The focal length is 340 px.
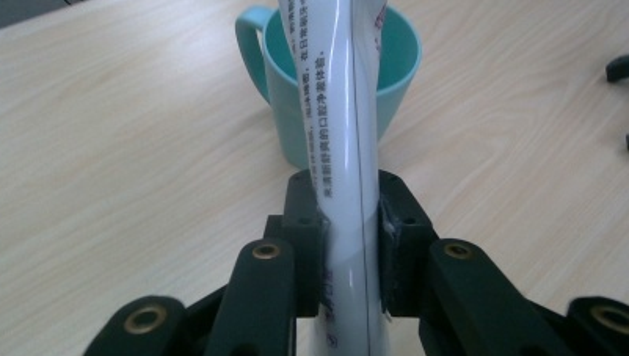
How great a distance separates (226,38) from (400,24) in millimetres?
187

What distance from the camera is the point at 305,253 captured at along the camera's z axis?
78 mm

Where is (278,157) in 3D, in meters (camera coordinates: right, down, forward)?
(-0.028, -0.016, 0.264)

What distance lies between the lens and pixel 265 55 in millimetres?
178

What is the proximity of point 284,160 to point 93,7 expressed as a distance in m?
0.260

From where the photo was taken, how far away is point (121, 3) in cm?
33.6

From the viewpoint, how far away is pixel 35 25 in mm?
313

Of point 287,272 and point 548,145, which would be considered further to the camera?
point 548,145

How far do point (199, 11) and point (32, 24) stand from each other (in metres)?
0.155

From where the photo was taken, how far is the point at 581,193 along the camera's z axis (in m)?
0.267

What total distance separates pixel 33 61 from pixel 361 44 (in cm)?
34.1

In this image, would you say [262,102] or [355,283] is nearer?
[355,283]

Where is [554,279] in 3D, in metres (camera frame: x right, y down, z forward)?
(0.164, 0.070, 0.234)

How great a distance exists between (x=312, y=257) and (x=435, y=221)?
191mm

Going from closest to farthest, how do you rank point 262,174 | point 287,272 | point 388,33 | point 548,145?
point 287,272 < point 388,33 < point 262,174 < point 548,145

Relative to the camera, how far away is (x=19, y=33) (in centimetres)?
30.7

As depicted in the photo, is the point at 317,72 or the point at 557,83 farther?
the point at 557,83

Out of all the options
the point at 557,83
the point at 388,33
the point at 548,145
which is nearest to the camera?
the point at 388,33

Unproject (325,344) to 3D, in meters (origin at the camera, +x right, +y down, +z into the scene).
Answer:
(0.003, 0.044, 0.091)

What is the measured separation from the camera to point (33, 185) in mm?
237

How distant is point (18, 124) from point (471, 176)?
357 mm

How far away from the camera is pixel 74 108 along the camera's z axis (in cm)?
27.1

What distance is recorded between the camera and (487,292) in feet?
0.199
